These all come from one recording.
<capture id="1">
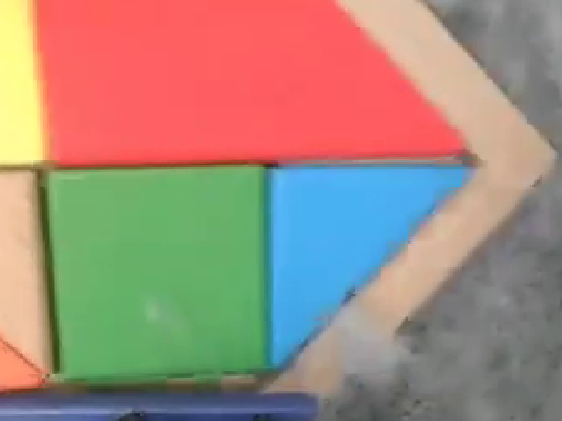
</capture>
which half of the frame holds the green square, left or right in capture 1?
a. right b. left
b

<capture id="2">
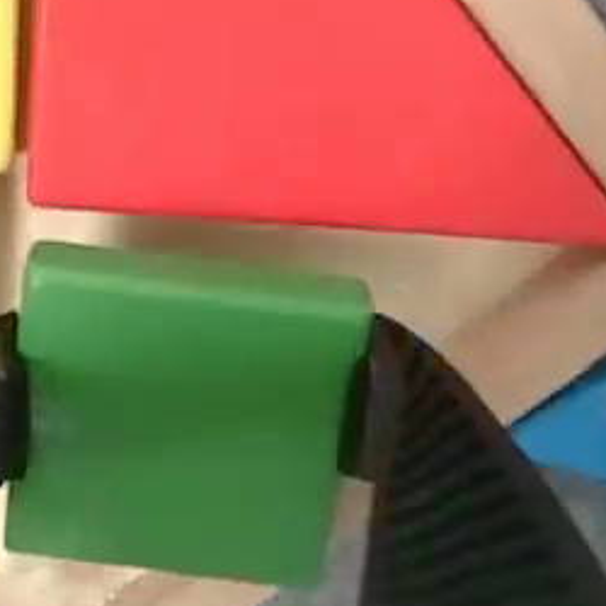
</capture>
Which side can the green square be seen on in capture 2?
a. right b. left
b

